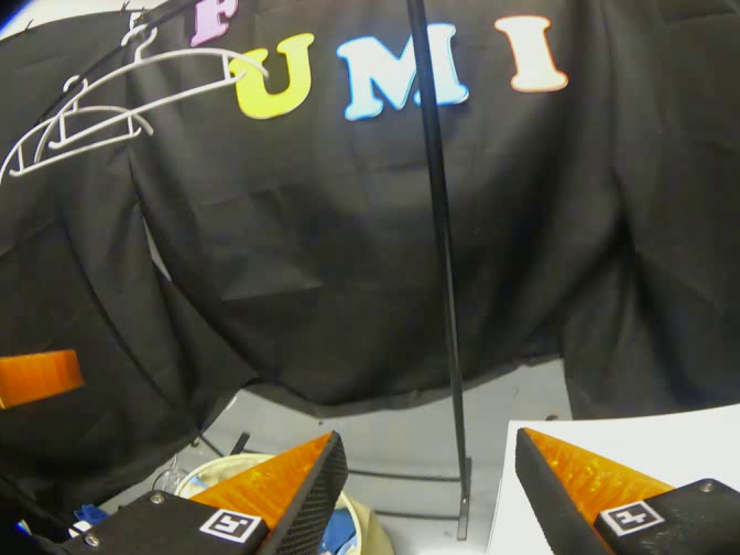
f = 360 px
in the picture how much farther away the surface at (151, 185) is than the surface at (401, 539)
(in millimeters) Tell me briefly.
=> 383 millimetres farther.
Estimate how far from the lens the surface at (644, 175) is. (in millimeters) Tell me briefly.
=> Approximately 669 millimetres.
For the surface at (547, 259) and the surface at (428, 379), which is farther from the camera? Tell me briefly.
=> It's the surface at (428, 379).
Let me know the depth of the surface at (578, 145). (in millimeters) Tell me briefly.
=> Looks like 805 millimetres.
